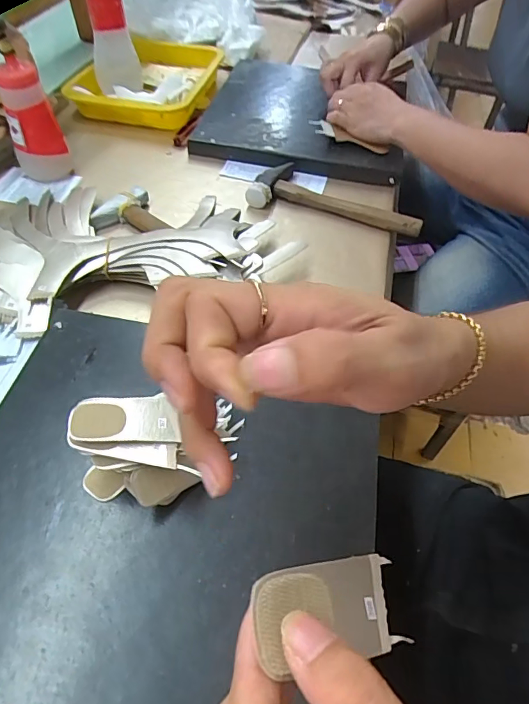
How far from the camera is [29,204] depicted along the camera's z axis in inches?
22.03

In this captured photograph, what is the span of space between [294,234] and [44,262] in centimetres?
27.8

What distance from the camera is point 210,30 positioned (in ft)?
2.73

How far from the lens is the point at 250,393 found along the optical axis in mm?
144

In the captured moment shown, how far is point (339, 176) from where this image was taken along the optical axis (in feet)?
2.06

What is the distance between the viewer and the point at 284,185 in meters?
0.57

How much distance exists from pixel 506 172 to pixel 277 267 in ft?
0.89

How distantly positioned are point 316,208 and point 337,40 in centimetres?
63.8

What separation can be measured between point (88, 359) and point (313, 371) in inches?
12.12

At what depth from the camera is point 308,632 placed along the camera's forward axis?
137 mm

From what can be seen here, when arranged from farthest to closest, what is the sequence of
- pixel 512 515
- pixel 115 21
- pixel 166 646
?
pixel 115 21 → pixel 512 515 → pixel 166 646

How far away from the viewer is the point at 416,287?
77.2cm

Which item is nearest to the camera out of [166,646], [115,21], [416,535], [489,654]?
[166,646]

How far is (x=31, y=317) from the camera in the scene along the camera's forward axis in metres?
0.43

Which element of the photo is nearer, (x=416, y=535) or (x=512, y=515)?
(x=512, y=515)

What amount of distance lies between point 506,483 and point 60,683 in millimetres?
650

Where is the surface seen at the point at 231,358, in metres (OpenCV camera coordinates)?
(-0.011, 0.002, 0.146)

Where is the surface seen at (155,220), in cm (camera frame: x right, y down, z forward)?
(-12.6, -15.1, 52.7)

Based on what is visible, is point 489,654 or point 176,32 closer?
point 489,654

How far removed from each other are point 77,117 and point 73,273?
38.0 cm

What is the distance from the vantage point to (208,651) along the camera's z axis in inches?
10.72

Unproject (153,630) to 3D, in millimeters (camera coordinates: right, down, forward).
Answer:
(-68, 172, 279)

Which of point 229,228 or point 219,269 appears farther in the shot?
point 229,228
